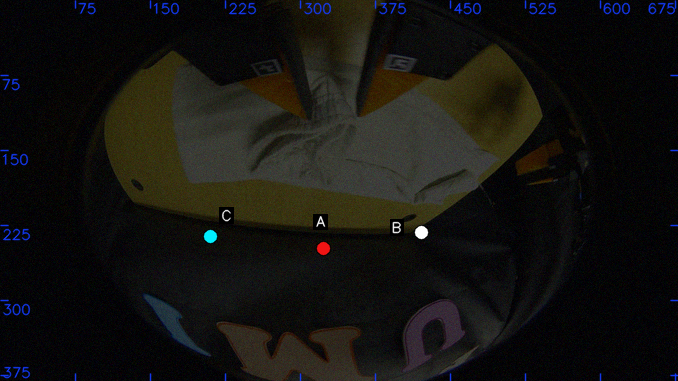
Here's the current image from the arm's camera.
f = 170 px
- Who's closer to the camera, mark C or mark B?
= mark C
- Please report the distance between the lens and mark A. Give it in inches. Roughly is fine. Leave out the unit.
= 18
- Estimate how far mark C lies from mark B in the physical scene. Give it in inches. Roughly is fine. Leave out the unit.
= 30
